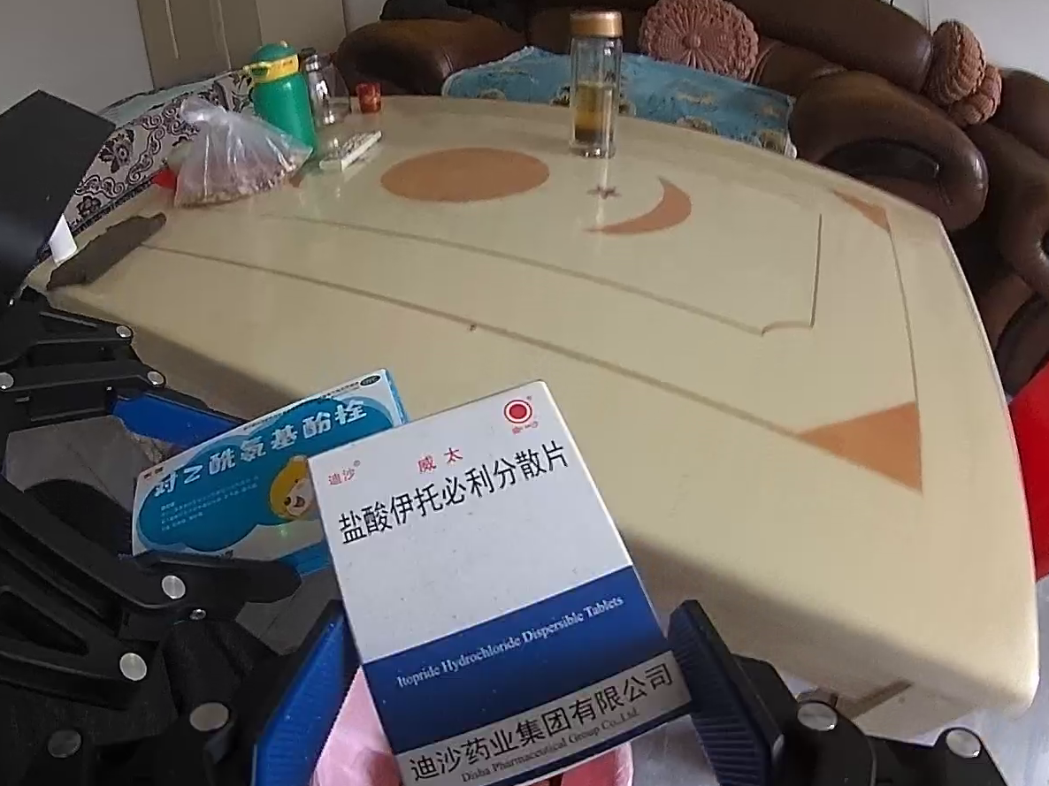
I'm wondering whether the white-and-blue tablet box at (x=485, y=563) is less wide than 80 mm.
Yes.
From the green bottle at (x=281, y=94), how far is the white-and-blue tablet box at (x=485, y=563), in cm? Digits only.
78.6
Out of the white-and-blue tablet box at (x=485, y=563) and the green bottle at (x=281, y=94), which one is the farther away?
green bottle
